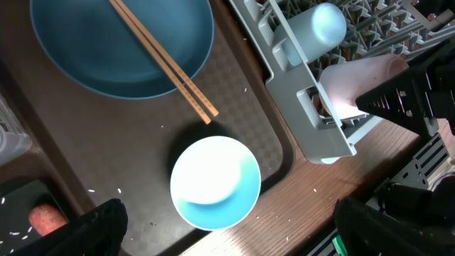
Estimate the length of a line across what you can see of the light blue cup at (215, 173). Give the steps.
Physical size ≈ 12.1 cm
Endpoints: (215, 136), (215, 230)
Size in pixels = 230 − 136 = 94 px
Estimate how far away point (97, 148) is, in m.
0.299
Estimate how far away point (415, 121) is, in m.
0.213
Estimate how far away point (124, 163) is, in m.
0.308
